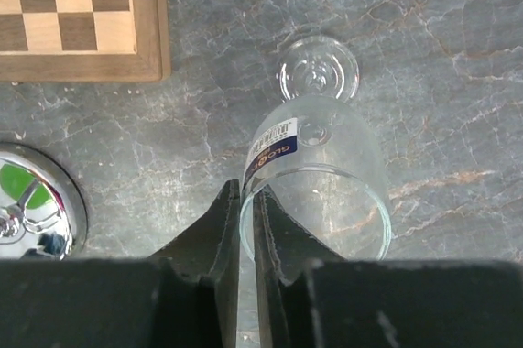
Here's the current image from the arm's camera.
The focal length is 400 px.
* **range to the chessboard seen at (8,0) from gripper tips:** 28.7 cm.
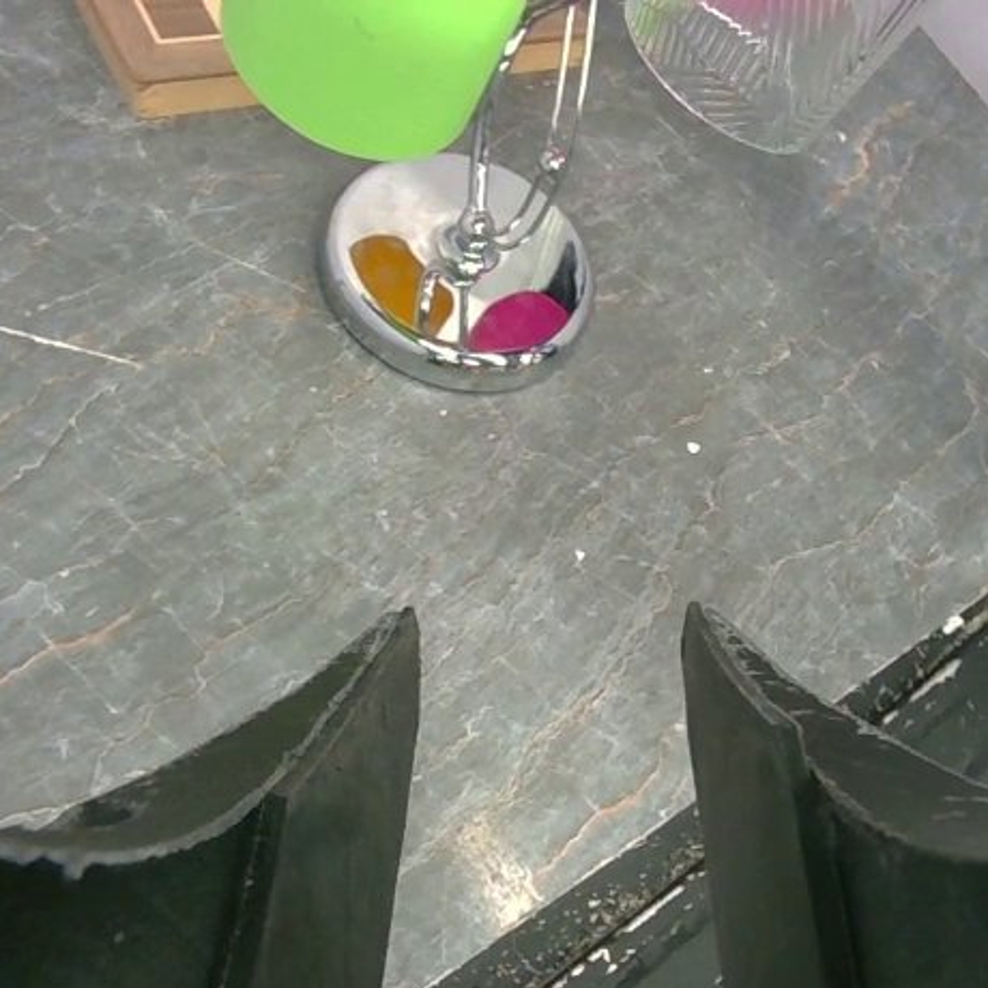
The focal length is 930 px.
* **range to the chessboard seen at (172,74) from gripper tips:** 44.3 cm.
